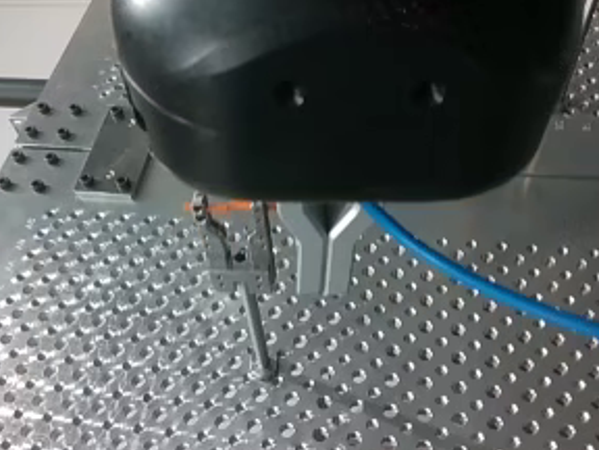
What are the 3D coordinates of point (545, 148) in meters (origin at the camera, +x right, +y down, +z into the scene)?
(0.191, -0.058, 0.502)

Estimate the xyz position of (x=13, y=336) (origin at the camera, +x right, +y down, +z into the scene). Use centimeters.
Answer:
(-19.6, 7.6, 42.6)

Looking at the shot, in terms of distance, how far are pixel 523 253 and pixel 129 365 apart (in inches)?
10.93

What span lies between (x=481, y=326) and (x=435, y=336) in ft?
0.10

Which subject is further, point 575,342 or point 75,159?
point 75,159

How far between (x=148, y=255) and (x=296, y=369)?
14.5cm

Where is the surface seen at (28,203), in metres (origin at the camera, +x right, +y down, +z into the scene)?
(-0.217, -0.017, 0.500)

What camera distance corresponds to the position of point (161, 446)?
373 mm

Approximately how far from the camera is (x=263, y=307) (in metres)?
0.43

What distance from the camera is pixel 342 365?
399mm

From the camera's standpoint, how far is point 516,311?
417 millimetres

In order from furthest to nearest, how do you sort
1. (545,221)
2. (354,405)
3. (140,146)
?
(140,146)
(545,221)
(354,405)

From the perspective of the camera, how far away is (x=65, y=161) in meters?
0.53

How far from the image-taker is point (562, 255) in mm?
441

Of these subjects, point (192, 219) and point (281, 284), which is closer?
point (281, 284)

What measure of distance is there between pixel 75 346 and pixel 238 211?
15.3cm

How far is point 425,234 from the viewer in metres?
0.46

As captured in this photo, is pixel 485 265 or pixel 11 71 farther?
pixel 11 71

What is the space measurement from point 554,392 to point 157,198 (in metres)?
0.31

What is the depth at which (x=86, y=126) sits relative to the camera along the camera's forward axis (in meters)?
0.55

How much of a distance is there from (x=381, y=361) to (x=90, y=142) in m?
0.31

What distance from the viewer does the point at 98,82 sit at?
1.929 feet

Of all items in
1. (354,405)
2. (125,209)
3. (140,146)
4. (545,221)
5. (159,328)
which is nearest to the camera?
(354,405)
